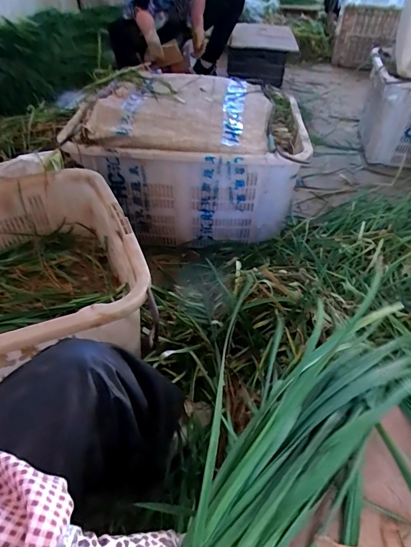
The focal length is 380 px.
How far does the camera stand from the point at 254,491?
0.332 meters

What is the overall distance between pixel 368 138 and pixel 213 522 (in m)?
1.638

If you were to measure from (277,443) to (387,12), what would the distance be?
106.84 inches

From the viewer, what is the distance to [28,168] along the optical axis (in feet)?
2.674

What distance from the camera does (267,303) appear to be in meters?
0.781

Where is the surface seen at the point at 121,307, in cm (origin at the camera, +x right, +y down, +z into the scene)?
(-13.1, 5.3, 58.9)

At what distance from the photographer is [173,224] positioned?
1140 millimetres

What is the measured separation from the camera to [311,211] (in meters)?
1.386

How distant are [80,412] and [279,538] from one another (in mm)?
212

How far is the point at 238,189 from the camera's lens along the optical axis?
102.5cm

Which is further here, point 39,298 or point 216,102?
point 216,102

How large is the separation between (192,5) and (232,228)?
133.3 cm

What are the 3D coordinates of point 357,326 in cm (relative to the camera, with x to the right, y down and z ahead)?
(18.1, 6.3, 44.8)

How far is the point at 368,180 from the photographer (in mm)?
1580

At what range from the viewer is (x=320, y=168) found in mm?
1562

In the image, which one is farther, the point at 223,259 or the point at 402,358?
the point at 223,259

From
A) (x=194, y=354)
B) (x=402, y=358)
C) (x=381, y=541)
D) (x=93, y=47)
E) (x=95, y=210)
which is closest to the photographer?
(x=381, y=541)

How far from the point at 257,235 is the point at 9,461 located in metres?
0.922

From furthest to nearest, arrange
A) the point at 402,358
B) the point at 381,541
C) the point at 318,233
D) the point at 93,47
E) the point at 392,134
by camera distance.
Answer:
the point at 93,47 > the point at 392,134 > the point at 318,233 > the point at 402,358 > the point at 381,541

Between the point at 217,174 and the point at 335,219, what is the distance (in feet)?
1.283

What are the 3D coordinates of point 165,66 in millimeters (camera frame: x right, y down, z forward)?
(-190, -990, 1797)

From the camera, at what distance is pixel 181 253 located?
1174mm

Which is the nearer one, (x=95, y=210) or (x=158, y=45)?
(x=95, y=210)
